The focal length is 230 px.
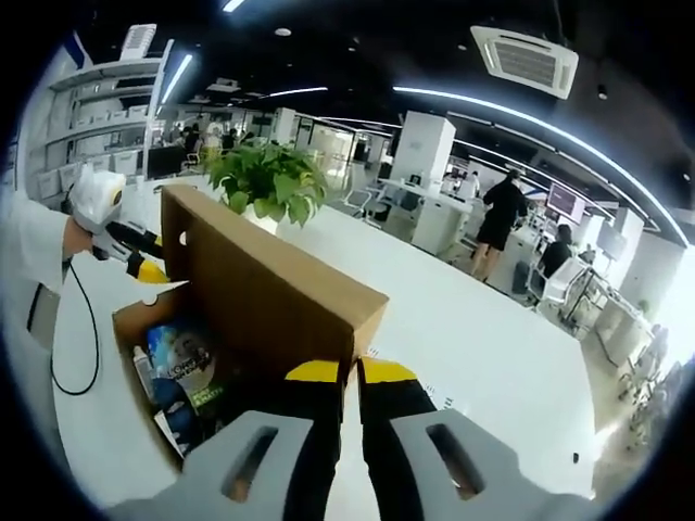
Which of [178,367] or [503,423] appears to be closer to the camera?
[178,367]

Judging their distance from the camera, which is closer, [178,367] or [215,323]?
[178,367]

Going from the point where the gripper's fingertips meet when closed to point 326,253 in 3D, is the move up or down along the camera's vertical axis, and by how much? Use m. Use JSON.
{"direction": "up", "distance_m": 0.066}

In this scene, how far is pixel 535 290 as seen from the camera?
70.13 inches

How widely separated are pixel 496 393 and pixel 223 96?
24.545ft

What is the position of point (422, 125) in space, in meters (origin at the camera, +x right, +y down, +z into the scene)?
(1.756, -3.134, 4.608)

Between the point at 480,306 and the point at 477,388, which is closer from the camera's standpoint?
the point at 477,388

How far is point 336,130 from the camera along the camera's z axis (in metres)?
5.636

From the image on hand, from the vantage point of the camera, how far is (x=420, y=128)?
4653 millimetres

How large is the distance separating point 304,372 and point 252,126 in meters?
7.181

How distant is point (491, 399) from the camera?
30.7cm

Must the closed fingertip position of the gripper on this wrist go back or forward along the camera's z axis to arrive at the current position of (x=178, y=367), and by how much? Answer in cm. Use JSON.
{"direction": "forward", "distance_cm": 7.0}

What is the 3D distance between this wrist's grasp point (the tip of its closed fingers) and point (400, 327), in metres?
0.367

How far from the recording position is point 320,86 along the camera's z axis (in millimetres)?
4190

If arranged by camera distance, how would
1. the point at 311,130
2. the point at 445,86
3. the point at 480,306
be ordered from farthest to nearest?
the point at 311,130, the point at 445,86, the point at 480,306

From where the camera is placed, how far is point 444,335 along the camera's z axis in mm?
463

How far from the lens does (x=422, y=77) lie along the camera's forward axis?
278.7 centimetres

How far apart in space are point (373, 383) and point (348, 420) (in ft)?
0.814

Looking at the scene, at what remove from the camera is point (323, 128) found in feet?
18.556

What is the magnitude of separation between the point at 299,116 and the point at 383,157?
2790mm

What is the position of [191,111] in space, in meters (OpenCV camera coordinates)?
(-4.379, -4.058, 4.263)

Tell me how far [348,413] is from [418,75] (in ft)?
13.828

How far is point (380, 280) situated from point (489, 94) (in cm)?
384.1

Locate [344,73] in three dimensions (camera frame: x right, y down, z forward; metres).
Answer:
(-0.084, -3.549, 3.378)

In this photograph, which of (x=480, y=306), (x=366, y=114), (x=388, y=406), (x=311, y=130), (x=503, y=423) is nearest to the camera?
(x=388, y=406)

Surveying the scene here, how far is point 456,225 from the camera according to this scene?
2.993m

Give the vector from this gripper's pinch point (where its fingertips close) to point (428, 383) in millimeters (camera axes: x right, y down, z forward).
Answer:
(127, 167, 212)
